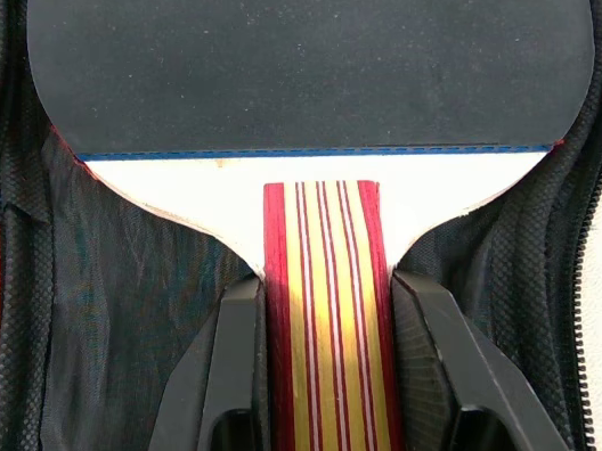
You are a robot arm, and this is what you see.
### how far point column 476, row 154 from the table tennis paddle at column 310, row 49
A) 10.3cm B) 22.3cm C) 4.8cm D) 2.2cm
C

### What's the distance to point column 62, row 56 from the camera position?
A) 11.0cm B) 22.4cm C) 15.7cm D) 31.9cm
A

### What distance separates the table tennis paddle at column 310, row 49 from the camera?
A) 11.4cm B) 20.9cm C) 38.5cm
A

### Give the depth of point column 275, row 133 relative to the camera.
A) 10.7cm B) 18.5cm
A

